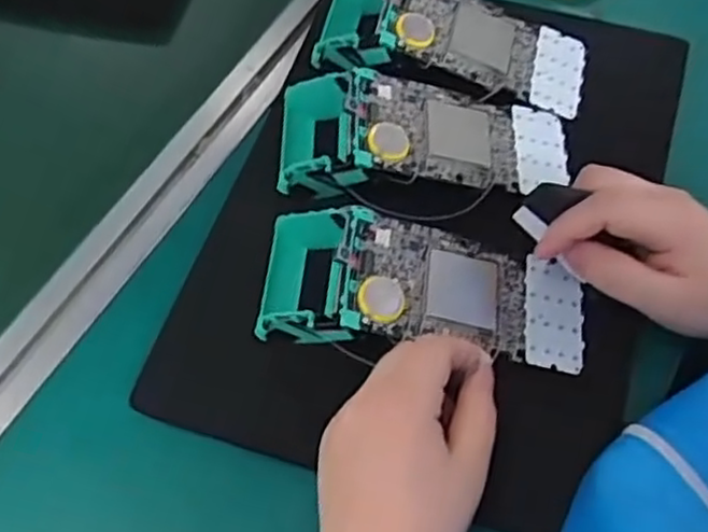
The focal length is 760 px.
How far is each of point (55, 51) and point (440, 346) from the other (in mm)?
365

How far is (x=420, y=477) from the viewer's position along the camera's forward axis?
1.125 feet

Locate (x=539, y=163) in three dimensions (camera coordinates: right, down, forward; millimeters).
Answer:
(112, -62, 456)

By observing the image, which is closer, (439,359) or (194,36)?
(439,359)

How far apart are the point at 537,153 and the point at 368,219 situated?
12.5cm

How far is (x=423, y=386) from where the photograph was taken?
0.350 meters

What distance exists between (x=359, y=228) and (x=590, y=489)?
170mm

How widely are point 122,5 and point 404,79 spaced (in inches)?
12.90

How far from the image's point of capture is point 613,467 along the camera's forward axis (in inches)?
13.42

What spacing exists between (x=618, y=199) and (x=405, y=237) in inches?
4.32

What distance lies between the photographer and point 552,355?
1.324 ft

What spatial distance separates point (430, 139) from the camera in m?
0.438

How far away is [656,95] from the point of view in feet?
1.630

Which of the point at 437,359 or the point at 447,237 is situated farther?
the point at 447,237

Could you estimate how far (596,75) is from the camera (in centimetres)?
50.2

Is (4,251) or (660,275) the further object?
(4,251)

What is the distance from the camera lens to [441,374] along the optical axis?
0.356m

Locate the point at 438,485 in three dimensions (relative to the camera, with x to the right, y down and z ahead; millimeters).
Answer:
(38, 99, 341)

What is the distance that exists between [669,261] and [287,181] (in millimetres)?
212

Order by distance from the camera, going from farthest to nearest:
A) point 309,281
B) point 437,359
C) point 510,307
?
point 309,281, point 510,307, point 437,359

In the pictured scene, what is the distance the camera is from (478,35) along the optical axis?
47.9cm

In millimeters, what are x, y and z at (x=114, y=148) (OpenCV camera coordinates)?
(-174, -86, 551)

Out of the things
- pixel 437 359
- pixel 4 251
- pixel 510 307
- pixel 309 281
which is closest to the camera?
pixel 437 359
